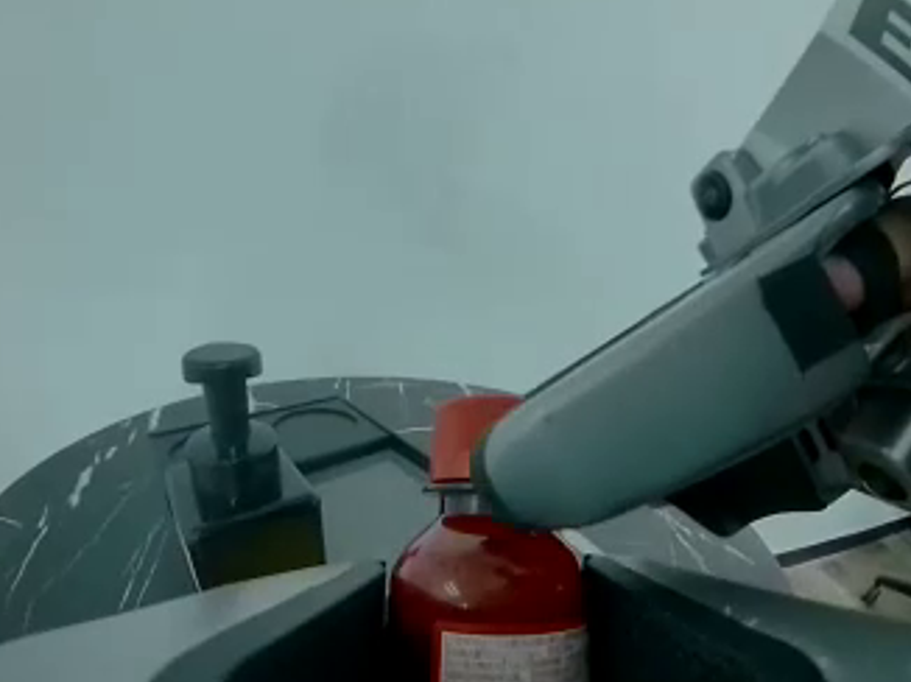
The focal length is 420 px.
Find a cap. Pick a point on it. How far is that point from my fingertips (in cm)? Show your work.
Where the fingertips would meet: at (519, 537), depth ≈ 11.0 cm
Cap: at (465, 420), depth ≈ 9.2 cm
Forward = object depth - fingertip depth = 9.2 - 11.0 = -1.8 cm
Right of the fingertips ≈ -1.4 cm
Down from the fingertips ≈ -3.6 cm
Total distance = √(forward² + right² + down²) = √((-1.8)² + (-1.4)² + (-3.6)²) = 4.3 cm
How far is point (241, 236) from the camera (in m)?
0.677
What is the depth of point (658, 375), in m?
0.069
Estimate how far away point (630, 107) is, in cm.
74.6
